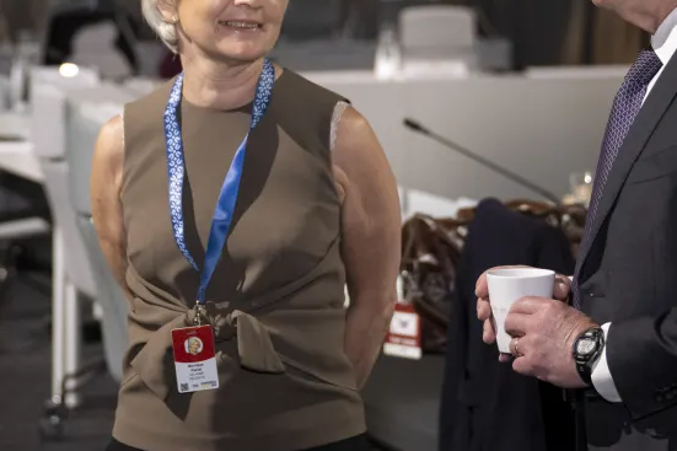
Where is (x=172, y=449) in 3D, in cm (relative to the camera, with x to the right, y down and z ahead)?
(-20, 28, 226)

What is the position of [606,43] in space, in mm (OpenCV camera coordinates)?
(1942, -1326, 13483)

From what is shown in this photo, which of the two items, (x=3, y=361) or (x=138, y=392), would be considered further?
(x=3, y=361)

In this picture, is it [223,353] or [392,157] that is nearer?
[223,353]

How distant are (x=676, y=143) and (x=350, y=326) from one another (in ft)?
2.31

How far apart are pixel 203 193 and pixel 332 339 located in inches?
9.7

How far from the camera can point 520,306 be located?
1990 mm

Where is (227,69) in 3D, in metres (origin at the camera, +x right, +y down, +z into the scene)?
(-0.14, -0.20, 2.35)

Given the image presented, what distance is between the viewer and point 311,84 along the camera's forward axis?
8.03 feet

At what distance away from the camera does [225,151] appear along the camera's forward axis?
2332 mm

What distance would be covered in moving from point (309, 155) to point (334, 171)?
48 millimetres

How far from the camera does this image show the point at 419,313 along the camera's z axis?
3.41 m

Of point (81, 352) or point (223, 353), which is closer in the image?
point (223, 353)

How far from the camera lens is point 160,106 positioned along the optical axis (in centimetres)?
240

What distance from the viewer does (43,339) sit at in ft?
21.3

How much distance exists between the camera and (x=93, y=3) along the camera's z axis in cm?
973

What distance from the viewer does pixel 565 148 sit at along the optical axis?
6.22 m

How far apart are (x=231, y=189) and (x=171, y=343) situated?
0.68 feet

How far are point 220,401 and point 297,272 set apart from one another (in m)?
0.19

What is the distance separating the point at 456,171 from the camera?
19.5 ft

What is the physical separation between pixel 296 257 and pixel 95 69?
185 inches
